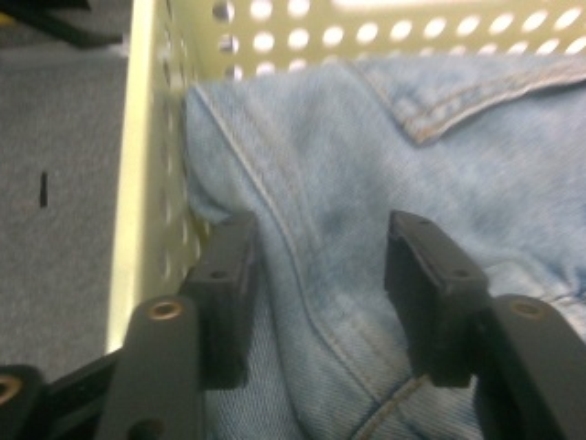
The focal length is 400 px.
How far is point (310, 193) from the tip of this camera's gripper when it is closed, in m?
0.02

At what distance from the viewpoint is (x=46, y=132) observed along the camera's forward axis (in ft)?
3.10

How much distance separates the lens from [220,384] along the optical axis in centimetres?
7.0

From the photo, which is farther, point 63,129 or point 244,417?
point 63,129

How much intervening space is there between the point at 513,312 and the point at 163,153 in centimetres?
8.1

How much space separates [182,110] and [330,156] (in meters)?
0.05

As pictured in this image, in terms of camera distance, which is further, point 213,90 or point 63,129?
point 63,129

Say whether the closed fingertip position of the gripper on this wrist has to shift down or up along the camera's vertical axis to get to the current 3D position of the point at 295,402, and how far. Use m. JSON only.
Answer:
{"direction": "down", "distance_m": 0.033}

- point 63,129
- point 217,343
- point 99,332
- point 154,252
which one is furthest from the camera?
point 63,129

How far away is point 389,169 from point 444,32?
4.51 inches

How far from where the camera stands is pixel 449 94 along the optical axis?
0.337 ft

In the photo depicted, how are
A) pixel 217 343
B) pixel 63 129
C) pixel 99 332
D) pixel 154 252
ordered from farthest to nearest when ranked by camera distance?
pixel 63 129 > pixel 99 332 > pixel 154 252 > pixel 217 343

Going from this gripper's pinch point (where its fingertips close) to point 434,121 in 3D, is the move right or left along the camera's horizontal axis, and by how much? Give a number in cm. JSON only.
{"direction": "right", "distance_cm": 2.7}

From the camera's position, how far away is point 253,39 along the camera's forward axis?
0.17 meters

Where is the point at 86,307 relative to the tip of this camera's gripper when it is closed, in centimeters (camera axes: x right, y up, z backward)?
(-43.1, -17.2, -68.8)

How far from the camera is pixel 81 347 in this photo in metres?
0.78

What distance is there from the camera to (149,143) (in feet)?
0.33

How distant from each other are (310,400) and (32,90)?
1.19 meters

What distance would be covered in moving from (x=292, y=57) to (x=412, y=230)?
120 millimetres

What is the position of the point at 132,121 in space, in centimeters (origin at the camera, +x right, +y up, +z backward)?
(-4.1, 2.5, -10.0)

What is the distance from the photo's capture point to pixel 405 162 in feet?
0.31

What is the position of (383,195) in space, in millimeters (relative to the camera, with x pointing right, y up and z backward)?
(22, 6, -96)

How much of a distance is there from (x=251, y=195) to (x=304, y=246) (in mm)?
18

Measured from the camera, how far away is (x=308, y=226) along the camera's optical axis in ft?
0.32

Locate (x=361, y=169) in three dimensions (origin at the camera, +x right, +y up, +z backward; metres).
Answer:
(0.017, 0.012, -0.097)

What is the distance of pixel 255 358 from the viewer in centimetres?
9.1
